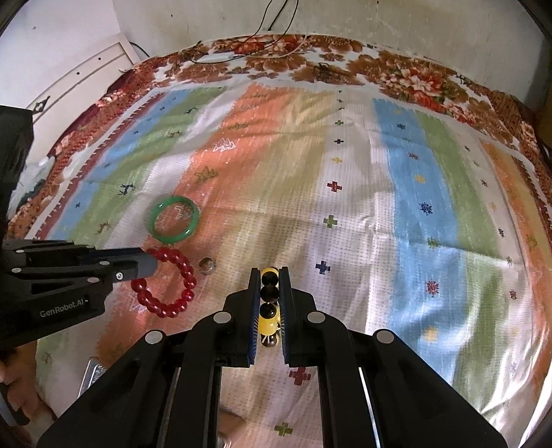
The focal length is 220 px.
Depth of point (259, 138) from the viewer in centimetres?
36.2cm
Give me the range from the camera to point (425, 305). Use centimetres.
19.5cm
Tell which is farther away: point (180, 57) or point (244, 132).
Point (180, 57)
Estimate how far from the lens point (89, 200) is. Use centimetres.
31.2cm
